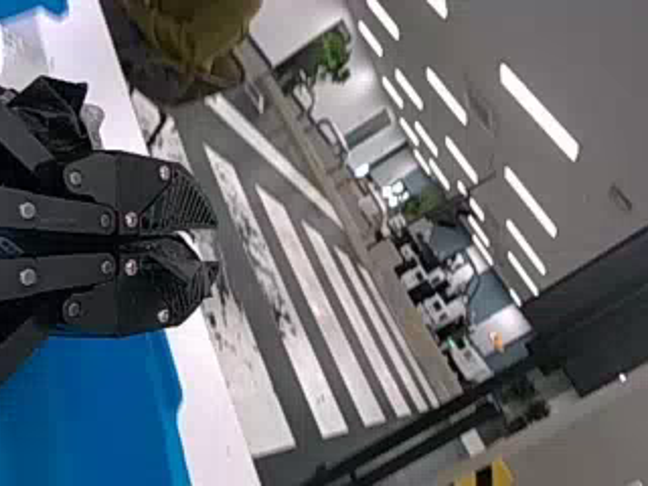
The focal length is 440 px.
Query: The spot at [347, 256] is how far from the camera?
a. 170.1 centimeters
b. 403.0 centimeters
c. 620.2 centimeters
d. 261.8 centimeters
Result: c.
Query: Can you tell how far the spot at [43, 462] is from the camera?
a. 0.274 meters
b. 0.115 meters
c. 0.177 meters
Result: a.
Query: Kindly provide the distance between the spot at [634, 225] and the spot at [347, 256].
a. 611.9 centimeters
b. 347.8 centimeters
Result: b.
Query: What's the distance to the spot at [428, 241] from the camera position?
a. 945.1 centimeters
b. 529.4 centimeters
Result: a.
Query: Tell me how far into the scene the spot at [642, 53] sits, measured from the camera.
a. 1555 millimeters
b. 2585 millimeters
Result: b.
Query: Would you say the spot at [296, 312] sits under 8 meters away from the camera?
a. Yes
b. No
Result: a.
